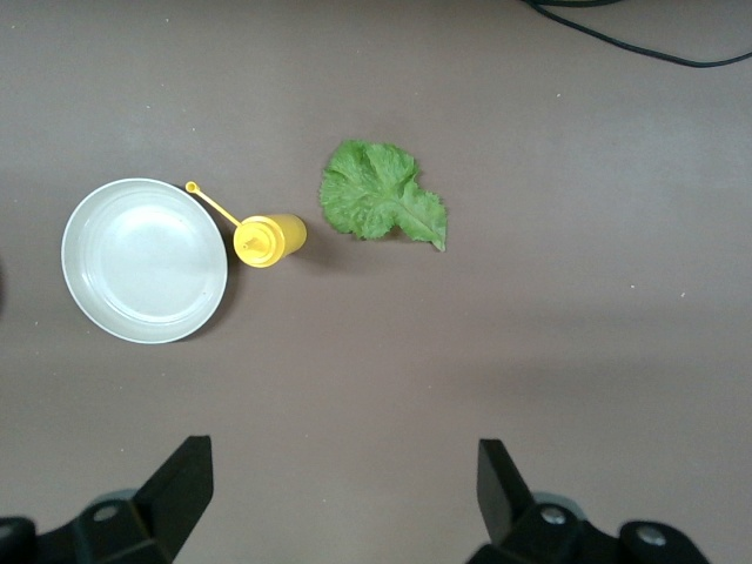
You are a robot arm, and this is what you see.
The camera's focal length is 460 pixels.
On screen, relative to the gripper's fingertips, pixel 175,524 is lower.
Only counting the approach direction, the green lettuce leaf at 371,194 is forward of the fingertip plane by 0.391 meters.
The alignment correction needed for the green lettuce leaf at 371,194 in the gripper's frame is 0.006 meters right and 0.121 meters up.
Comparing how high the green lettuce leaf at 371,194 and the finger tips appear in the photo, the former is higher.
